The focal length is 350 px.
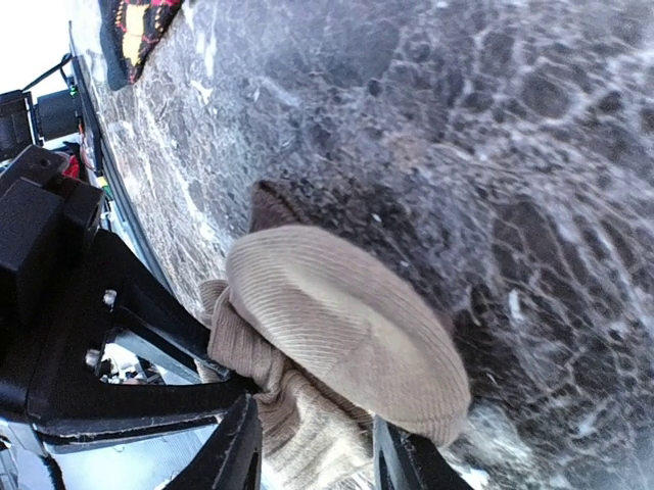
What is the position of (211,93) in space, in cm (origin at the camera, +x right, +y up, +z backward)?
(-3.7, 5.3, -11.2)

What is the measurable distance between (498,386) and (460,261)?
30mm

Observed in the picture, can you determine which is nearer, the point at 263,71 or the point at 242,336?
the point at 263,71

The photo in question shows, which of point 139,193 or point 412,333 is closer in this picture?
point 412,333

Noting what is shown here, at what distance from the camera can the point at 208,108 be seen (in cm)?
11.7

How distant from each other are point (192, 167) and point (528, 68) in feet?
0.445

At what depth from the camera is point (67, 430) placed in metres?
0.062

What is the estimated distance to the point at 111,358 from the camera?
2.796 ft

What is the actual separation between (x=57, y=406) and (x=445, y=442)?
0.093 m

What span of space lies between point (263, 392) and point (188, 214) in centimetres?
9.7

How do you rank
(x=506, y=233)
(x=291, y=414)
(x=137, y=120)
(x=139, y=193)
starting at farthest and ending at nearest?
(x=139, y=193)
(x=137, y=120)
(x=291, y=414)
(x=506, y=233)

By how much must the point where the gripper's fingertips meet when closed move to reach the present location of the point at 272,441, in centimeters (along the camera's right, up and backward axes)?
(-1.6, -1.7, -1.5)

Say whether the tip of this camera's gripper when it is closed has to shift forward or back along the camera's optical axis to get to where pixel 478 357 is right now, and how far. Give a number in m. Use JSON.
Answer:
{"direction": "back", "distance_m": 0.027}

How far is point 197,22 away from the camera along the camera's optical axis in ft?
0.340

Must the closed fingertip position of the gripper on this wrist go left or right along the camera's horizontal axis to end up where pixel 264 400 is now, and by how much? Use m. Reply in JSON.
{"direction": "left", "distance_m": 0.019}

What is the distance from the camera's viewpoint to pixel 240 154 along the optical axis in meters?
0.110

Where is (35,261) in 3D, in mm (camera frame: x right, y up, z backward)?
(-66, -4, -64)

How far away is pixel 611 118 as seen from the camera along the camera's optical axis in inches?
1.36

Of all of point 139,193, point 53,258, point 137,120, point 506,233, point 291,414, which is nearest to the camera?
point 506,233

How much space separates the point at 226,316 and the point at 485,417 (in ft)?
0.290

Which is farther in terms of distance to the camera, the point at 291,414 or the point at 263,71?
the point at 291,414

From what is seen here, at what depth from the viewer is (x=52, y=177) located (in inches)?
2.95

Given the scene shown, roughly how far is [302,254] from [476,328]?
0.149 feet

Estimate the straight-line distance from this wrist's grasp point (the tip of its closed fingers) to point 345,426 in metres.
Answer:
0.011

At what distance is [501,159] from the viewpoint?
0.166ft

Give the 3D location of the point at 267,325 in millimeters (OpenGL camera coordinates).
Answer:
(-15, -23, -99)

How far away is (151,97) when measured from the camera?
161 mm
